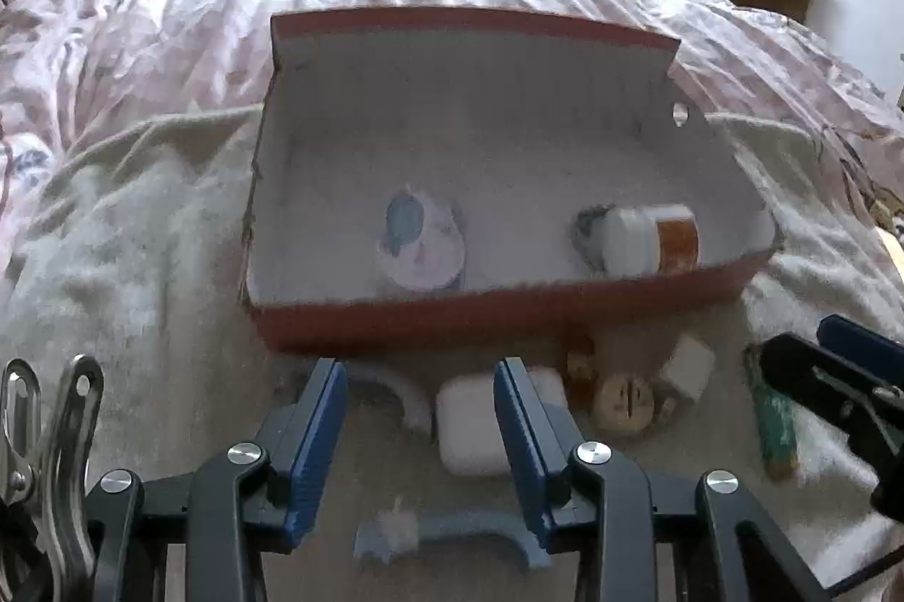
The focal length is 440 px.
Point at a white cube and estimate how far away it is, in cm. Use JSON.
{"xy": [689, 366], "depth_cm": 17.6}
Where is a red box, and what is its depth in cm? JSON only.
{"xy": [495, 312], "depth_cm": 17.5}
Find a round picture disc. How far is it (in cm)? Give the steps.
Location: (423, 240)
Opposite edges: (380, 240), (463, 240)
Size in pixels = 463 - 380 = 83 px
Real size ~ 4.1 cm
Distance from the camera = focal length * real size / size in pixels = 440 * 4.1 / 83 = 21.7 cm
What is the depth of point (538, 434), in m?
0.085
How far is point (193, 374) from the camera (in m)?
0.181
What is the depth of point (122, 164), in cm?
26.9
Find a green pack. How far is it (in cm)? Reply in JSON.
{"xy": [776, 420], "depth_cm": 17.0}
